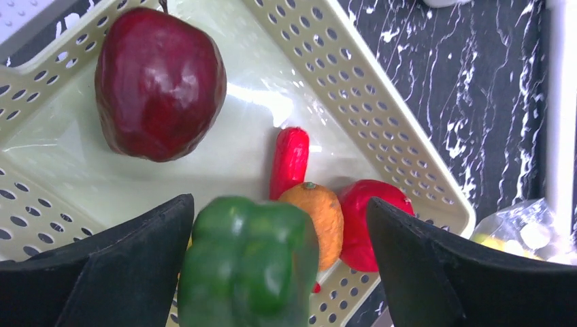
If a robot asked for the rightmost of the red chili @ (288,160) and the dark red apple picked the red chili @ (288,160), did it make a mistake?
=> no
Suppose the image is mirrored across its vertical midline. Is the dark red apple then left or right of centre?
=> right
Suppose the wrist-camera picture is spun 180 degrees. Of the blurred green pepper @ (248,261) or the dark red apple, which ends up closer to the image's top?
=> the blurred green pepper
